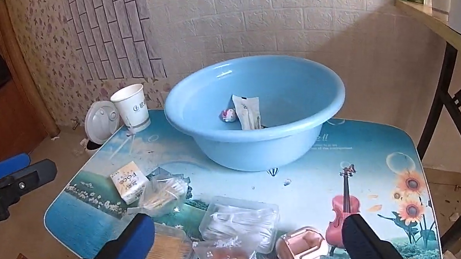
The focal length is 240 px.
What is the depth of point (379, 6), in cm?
54.9
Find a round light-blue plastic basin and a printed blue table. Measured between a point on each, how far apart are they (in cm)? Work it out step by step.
Round light-blue plastic basin: at (208, 148), depth: about 30.3 cm
Printed blue table: at (364, 160), depth: about 32.5 cm
Gap in the image plane: about 22.5 cm
Depth gap = 32.5 - 30.3 = 2.2 cm
Distance = sqrt(gap in the image plane^2 + depth gap^2) = sqrt(22.5^2 + 2.2^2) = 22.6 cm
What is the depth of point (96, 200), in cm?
32.2
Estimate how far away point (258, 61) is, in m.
0.427
